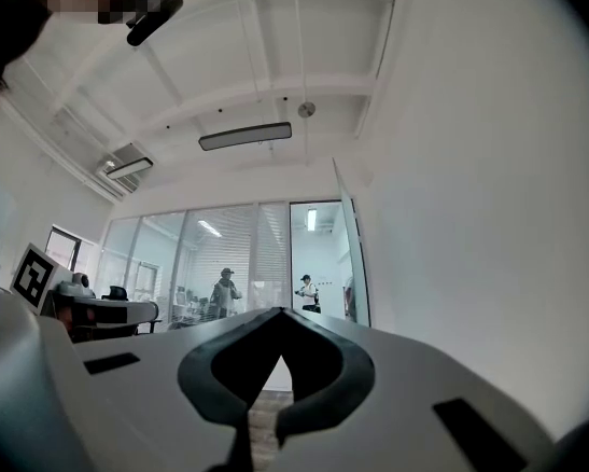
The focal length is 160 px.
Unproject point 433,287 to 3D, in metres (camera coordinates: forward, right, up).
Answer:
(1.103, 1.148, -0.434)

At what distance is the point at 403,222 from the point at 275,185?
5.783 feet

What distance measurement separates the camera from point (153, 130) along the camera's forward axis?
208.3 cm

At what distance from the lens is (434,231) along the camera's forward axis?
3.670 ft

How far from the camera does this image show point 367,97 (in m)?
1.915

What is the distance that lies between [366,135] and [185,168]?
3.381 meters

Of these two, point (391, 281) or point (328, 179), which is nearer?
point (391, 281)

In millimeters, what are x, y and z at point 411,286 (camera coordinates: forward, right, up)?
(1387, 1147, -499)

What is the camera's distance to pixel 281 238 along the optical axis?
82.28 inches

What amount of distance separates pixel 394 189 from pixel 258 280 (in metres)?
1.939

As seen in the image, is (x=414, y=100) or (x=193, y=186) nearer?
(x=414, y=100)

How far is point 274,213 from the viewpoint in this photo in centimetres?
222.2

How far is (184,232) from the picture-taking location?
220.3 cm

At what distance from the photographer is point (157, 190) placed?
2.552 metres

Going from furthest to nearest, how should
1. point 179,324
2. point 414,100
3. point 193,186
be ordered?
point 193,186, point 179,324, point 414,100

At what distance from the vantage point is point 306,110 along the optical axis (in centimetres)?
148.9

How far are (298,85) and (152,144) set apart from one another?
3058 millimetres
